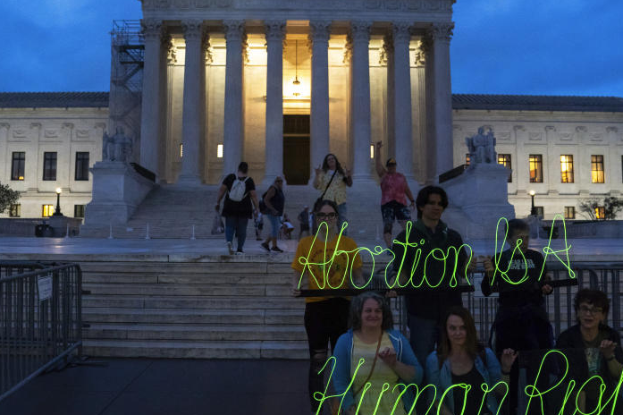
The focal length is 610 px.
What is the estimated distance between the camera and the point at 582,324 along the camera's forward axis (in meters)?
4.79

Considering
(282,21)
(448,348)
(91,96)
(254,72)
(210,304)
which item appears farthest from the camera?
(91,96)

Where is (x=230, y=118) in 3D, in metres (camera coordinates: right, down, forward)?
(-4.72, -5.17, 35.10)

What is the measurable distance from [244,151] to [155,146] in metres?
7.76

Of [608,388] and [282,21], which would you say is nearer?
[608,388]

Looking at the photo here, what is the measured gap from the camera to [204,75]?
123ft

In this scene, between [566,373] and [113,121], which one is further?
[113,121]

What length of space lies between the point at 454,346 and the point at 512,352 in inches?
19.3

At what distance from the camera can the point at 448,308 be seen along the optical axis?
196 inches

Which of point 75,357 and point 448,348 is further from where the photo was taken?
point 75,357

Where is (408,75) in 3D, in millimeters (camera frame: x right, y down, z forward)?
(5730, -7780, 35862)

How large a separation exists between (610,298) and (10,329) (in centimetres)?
850

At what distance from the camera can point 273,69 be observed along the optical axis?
35209 mm

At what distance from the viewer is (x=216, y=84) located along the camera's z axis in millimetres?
41746

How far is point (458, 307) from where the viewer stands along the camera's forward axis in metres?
4.66

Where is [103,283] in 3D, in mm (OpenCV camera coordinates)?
(-3462, 1267, 10078)

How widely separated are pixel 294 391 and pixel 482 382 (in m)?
2.35

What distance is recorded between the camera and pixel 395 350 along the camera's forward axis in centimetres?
454

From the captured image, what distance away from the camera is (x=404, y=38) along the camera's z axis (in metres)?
36.1

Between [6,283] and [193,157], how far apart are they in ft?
96.3

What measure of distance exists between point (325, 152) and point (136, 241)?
15365 mm

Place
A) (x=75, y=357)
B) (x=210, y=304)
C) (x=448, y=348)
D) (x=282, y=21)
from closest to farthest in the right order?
1. (x=448, y=348)
2. (x=75, y=357)
3. (x=210, y=304)
4. (x=282, y=21)

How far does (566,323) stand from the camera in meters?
9.05
